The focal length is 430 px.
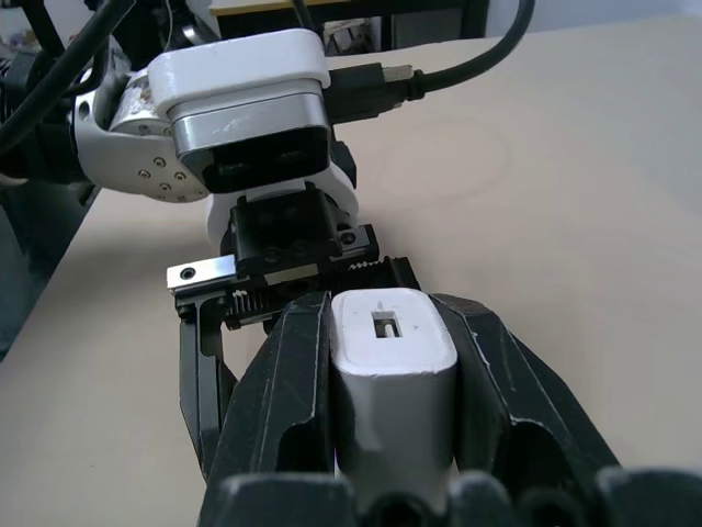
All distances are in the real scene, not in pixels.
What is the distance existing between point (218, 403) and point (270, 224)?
0.198 ft

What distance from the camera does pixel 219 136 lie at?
0.353 feet

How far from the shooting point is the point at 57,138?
8.04 inches

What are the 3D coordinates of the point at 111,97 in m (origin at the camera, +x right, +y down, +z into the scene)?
(-0.113, -0.080, 0.207)

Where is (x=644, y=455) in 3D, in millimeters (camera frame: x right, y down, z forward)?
(114, 74, 164)

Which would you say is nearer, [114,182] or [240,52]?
[240,52]

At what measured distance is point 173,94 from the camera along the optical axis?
0.341 feet

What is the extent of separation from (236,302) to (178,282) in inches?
0.85

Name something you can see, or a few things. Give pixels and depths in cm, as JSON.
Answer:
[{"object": "white charger", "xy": [391, 372], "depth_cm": 6.9}]

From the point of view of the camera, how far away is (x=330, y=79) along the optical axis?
124 millimetres

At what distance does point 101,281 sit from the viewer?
0.873 feet

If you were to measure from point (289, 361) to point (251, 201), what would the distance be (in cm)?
10.1

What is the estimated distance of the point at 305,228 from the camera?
0.15 m

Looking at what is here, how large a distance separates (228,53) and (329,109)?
0.04 meters

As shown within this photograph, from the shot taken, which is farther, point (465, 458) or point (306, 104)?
point (306, 104)

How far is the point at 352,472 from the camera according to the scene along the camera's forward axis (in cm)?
7.6

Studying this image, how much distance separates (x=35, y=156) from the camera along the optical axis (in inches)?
8.20

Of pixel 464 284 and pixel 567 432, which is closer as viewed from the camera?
pixel 567 432
